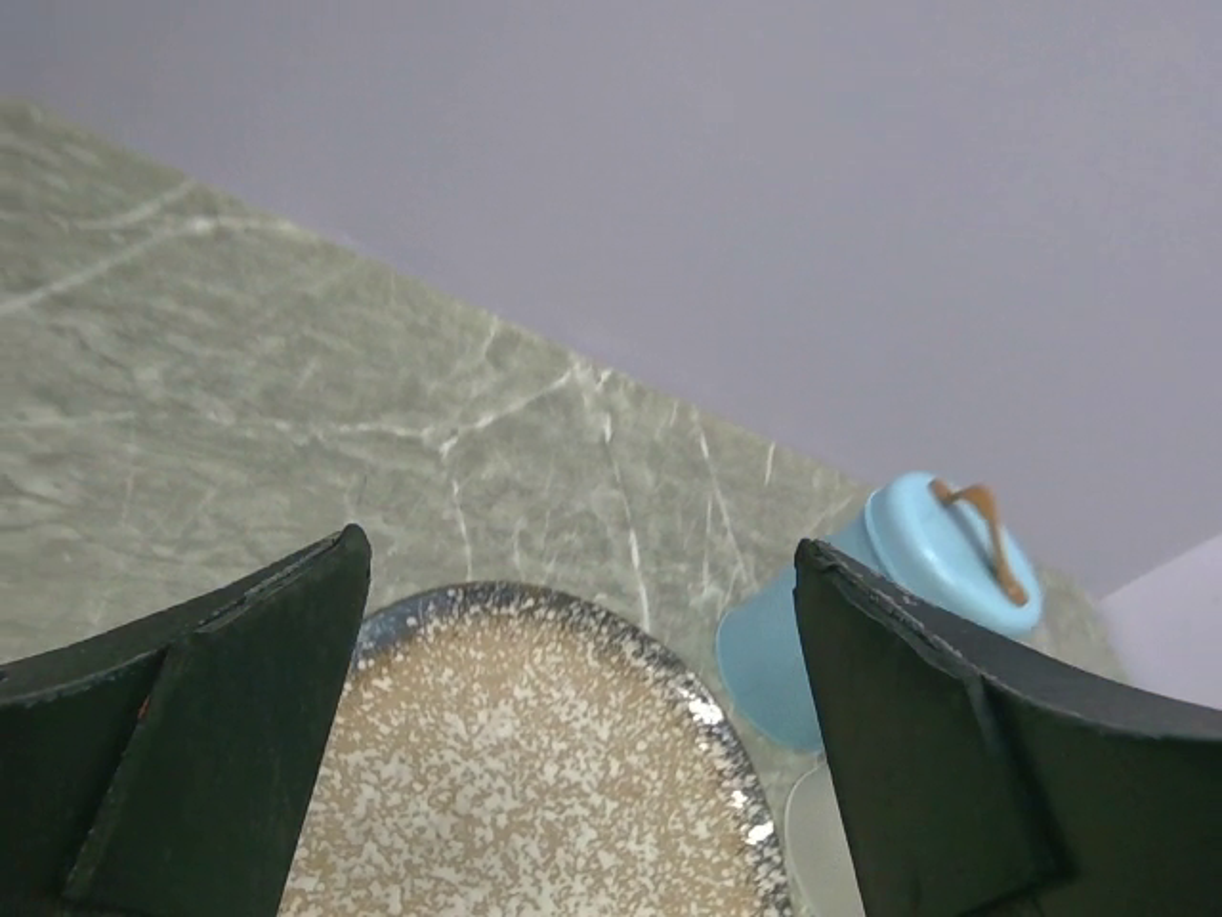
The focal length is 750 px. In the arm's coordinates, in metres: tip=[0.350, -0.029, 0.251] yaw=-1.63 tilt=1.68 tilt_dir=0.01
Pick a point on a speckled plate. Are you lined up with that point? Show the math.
Speckled plate: at (531, 759)
Where the gripper would land if lowered vertically: (285, 881)
Offset right in the image ≈ 0.097 m
Offset up in the image ≈ 0.073 m
Image right, in the arm's axes = (cos(yaw), sin(yaw)) = (cos(-1.63), sin(-1.63)) = (-0.059, -0.998)
Image up, in the arm's axes = (-sin(yaw), cos(yaw)) = (0.998, -0.059)
Move = offset right * image right + offset up * image up = 0.097 * (-0.059, -0.998) + 0.073 * (0.998, -0.059) = (0.067, -0.101) m
Goal = tip + move = (0.350, -0.029) + (0.067, -0.101) = (0.417, -0.130) m
Distance to move = sqrt(0.067^2 + (-0.101)^2) = 0.121 m
Lined up (within 0.02 m)? 0.121 >= 0.02, so no
